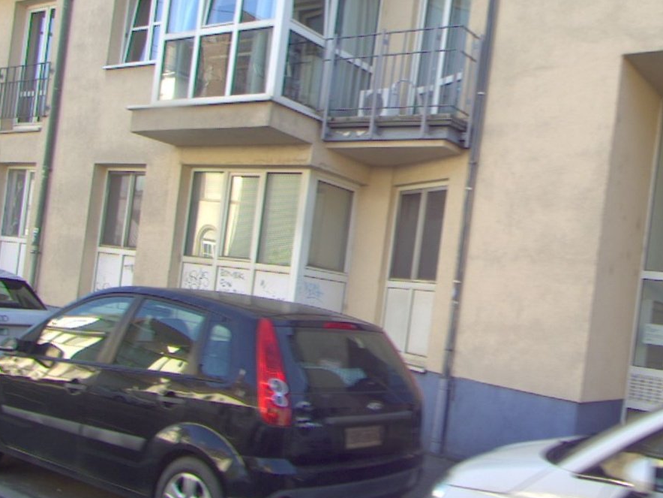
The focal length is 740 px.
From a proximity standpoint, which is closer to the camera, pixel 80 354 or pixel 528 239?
pixel 80 354

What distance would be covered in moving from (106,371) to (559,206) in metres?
4.41

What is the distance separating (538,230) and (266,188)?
157 inches

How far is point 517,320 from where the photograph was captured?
7.41 m

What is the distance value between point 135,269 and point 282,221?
2741 millimetres

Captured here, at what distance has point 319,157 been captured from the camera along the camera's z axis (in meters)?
9.45

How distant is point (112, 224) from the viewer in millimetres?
12314

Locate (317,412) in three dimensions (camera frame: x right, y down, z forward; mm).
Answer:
(-71, 869, 4136)

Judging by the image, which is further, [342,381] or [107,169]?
[107,169]

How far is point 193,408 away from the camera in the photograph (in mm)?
4268

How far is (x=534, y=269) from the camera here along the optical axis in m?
7.30

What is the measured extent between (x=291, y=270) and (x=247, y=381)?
209 inches

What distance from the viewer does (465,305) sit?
8056 mm

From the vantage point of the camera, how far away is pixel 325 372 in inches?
179

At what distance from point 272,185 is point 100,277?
3.85 meters

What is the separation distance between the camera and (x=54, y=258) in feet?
42.2

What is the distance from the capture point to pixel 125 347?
488cm

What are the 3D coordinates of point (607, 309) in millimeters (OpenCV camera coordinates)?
(2732, 564, 7022)

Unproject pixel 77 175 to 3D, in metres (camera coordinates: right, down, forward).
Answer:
(-3.82, -1.05, 12.75)

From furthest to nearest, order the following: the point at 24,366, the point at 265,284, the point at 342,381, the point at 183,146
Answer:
the point at 183,146 > the point at 265,284 > the point at 24,366 > the point at 342,381

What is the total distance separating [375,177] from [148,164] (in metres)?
3.41

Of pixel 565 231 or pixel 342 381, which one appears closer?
pixel 342 381

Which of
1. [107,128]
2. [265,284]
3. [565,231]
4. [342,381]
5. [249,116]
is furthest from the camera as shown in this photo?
[107,128]
